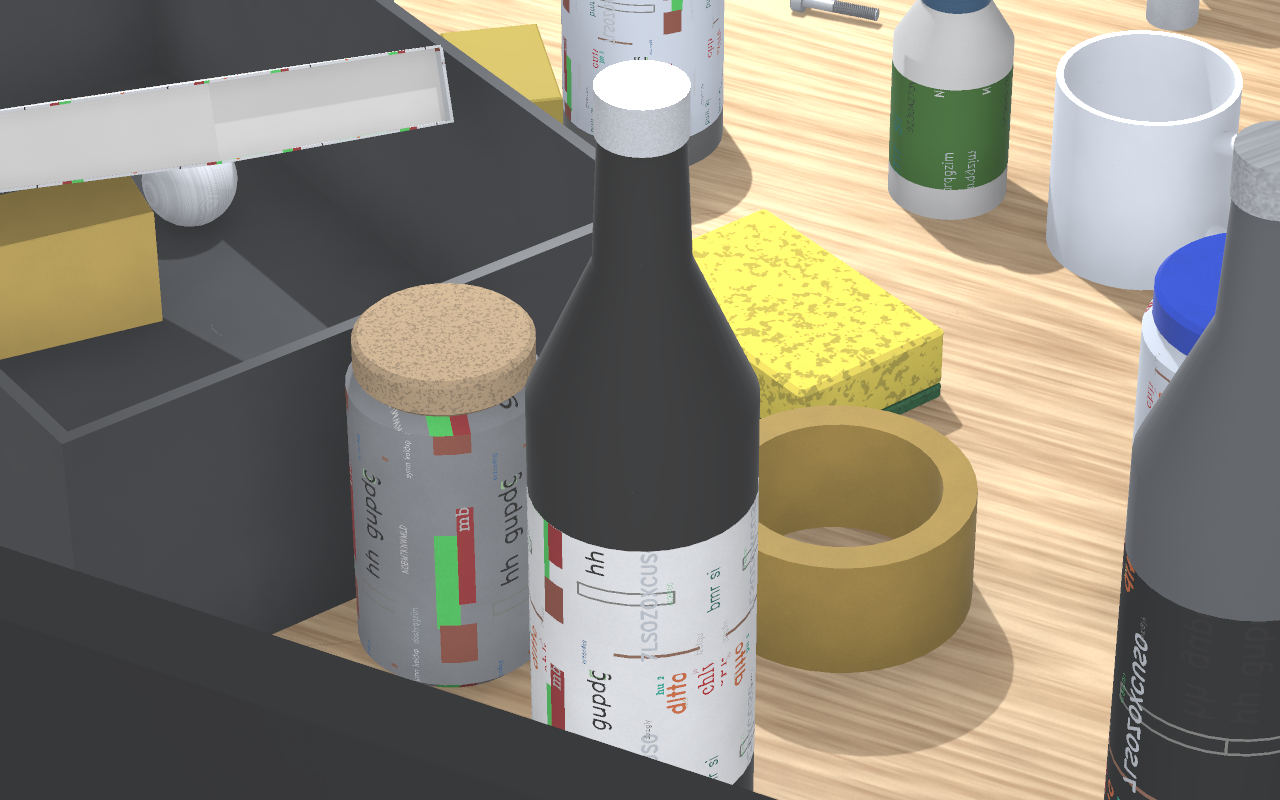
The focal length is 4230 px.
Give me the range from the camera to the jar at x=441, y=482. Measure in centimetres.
Approx. 147 centimeters.
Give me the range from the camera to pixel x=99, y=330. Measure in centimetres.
Approx. 171 centimeters.
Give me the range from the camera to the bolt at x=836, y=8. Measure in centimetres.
Approx. 192 centimeters.
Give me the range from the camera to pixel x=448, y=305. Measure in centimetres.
Approx. 149 centimeters.
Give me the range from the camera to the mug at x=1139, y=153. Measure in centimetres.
Approx. 171 centimeters.
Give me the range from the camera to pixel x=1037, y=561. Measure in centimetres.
Approx. 159 centimeters.
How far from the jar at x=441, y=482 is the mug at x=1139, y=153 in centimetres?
Approx. 38 centimeters.
